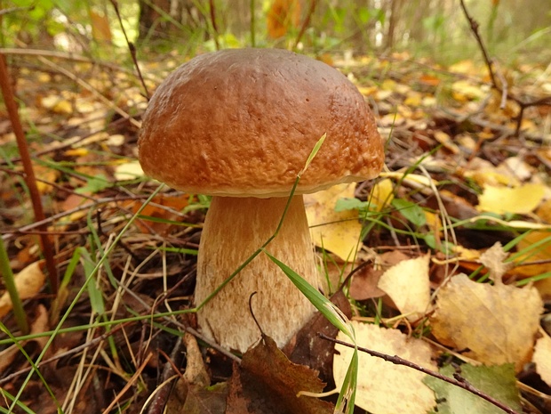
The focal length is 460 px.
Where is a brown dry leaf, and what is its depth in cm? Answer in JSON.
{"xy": [488, 320], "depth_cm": 19.0}
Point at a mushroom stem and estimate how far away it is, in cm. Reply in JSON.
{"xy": [258, 276], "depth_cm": 20.4}
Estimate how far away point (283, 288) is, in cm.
20.6
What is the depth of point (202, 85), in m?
0.169
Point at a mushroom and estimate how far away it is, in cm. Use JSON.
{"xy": [256, 174], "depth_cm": 16.1}
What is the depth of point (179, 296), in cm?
23.9
